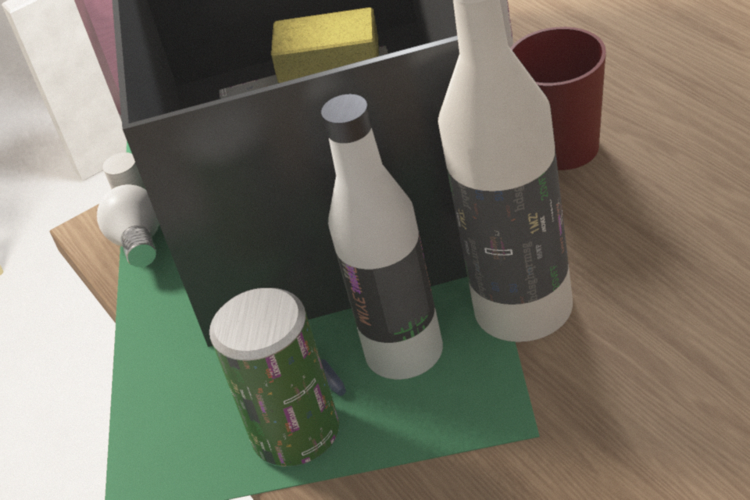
The Euclidean distance from the can at x=276, y=376 to the cup at x=571, y=97 measures 359 mm.
The Euclidean distance from the bulb at x=130, y=223 to pixel x=286, y=229 measures 191 mm.
The Euclidean distance from pixel x=150, y=133 to the bottle at x=379, y=249 measures 177 mm.
The Euclidean distance from pixel x=225, y=351 to pixel x=23, y=432 measures 1506 mm.
The Euclidean distance from pixel x=162, y=259 to pixel x=416, y=148 measures 289 mm.
